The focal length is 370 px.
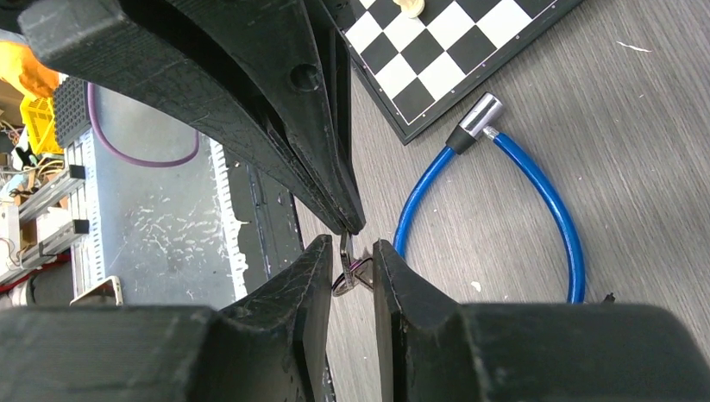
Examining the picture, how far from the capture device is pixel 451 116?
37.7cm

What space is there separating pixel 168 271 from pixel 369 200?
375 millimetres

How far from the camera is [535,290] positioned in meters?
0.326

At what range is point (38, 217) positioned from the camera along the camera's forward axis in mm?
840

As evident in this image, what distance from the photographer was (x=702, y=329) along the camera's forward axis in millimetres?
267

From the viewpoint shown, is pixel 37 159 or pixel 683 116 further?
pixel 37 159

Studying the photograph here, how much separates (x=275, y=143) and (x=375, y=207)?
0.984 ft

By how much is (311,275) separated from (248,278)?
43.0 centimetres

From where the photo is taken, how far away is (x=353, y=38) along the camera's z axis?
42.2cm

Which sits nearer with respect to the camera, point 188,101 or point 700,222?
point 188,101

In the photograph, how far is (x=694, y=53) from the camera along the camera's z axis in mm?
282

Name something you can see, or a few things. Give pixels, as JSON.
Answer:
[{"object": "key", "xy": [347, 269]}]

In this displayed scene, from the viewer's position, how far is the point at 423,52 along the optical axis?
376mm

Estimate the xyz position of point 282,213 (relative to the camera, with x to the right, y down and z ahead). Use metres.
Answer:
(-0.093, 0.016, 0.483)

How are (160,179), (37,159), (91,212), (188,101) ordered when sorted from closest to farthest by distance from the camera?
1. (188,101)
2. (160,179)
3. (91,212)
4. (37,159)

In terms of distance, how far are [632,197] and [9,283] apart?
119.4cm

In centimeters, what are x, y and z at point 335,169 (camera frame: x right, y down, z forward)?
(-0.7, -1.1, 13.2)

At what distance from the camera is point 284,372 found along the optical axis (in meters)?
0.060
